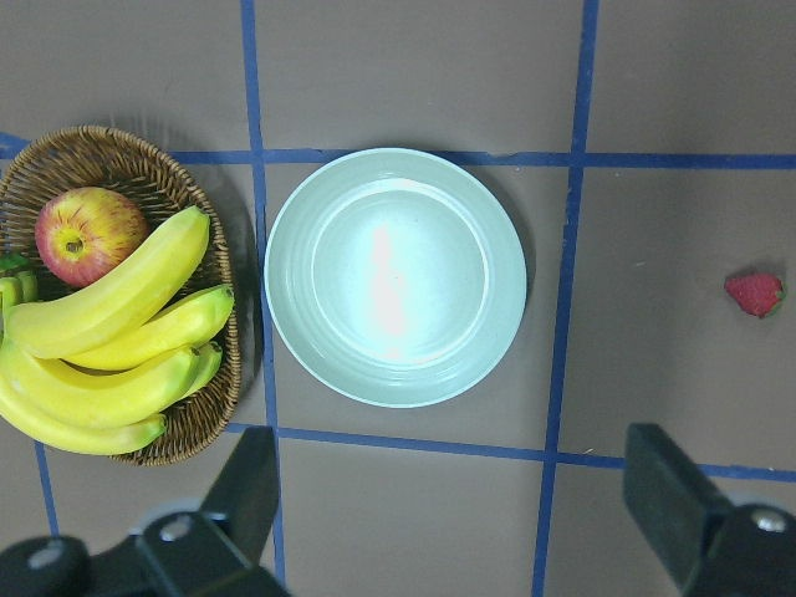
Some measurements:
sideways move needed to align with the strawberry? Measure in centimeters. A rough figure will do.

22 cm right.

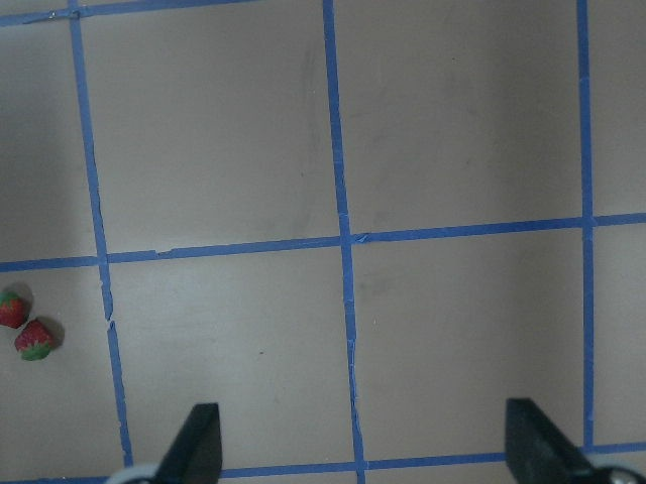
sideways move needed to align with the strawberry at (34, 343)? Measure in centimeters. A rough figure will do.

30 cm left.

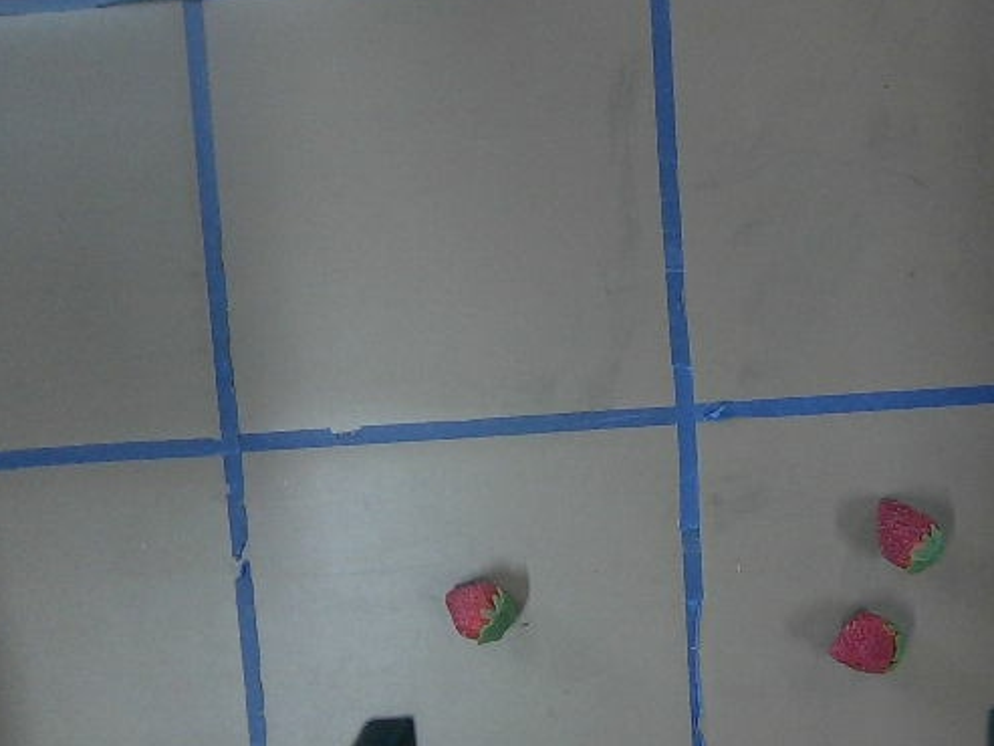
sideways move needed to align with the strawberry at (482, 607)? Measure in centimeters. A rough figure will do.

9 cm left.

